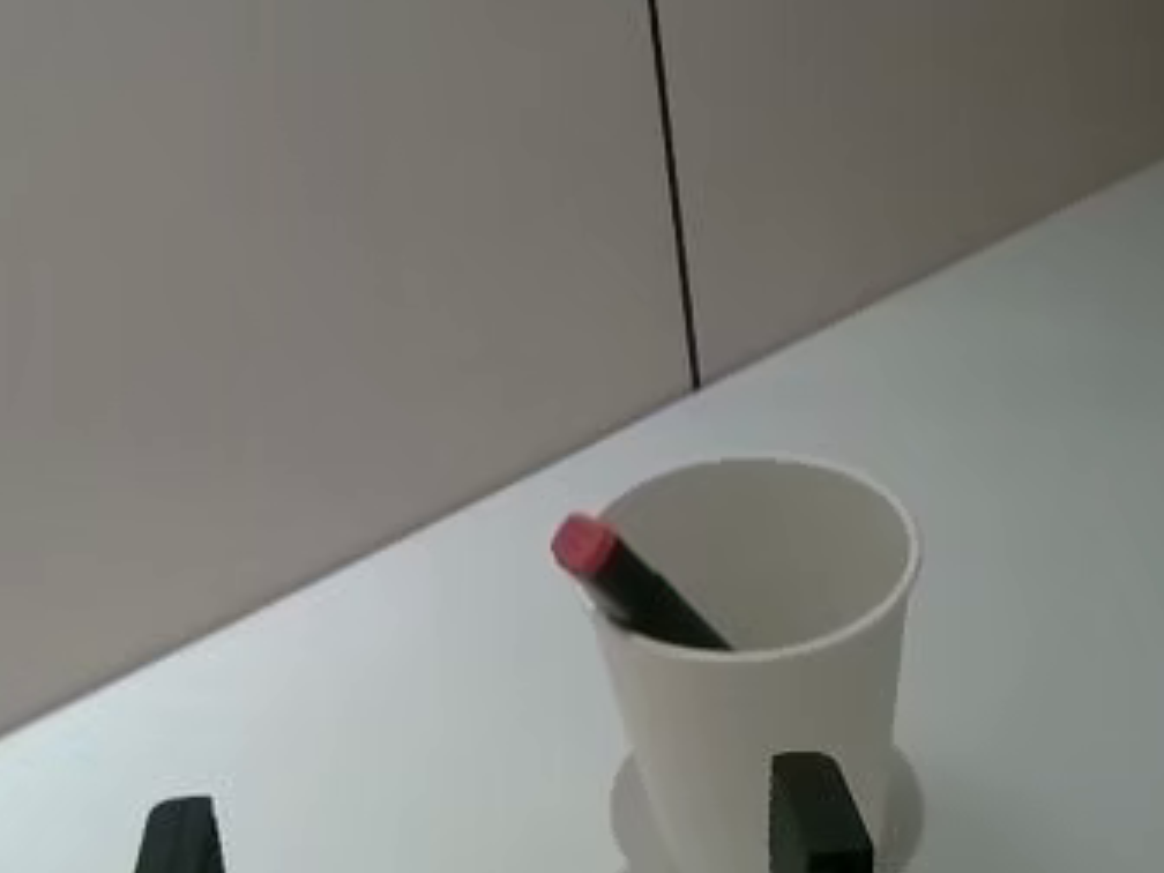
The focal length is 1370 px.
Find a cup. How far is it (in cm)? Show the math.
Pixel: (795, 556)
Edge pixels: (611, 674), (893, 706)
Size in the image = sqrt((893 - 611)**2 + (706 - 674)**2) = 284 px
Actual size ~ 7.5 cm
Depth = focal length * actual size / size in the image = 1370 * 7.5 / 284 = 36.2 cm
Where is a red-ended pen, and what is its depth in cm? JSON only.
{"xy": [632, 594], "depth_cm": 34.1}
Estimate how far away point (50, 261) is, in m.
0.469
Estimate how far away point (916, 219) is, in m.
0.686
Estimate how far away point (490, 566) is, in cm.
57.4
